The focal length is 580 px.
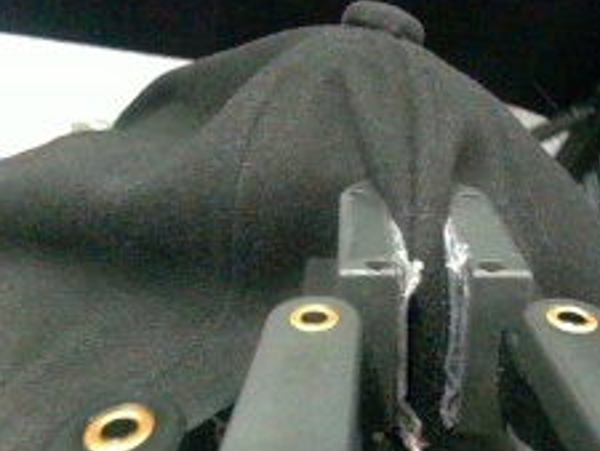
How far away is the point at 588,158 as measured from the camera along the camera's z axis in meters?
1.543

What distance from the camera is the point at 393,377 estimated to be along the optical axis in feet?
0.282

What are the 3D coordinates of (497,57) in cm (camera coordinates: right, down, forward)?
(52.5, -44.7, 148.3)

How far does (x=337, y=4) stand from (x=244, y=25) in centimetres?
23.6

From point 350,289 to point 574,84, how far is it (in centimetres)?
170.5

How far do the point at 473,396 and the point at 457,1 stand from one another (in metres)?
1.413

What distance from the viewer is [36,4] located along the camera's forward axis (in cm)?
138.7

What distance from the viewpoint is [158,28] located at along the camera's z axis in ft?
4.722

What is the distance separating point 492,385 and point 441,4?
4.639 feet

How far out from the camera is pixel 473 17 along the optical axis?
1374 millimetres

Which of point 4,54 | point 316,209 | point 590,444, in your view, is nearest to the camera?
point 590,444

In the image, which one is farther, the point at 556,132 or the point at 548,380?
the point at 556,132

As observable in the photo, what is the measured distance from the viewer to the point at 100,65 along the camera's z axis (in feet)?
5.234

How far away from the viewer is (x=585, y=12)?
4.411 ft

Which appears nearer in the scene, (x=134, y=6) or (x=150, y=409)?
(x=150, y=409)

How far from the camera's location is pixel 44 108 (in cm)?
148.9

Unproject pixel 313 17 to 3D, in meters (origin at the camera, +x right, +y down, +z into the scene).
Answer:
(0.034, -0.506, 1.391)
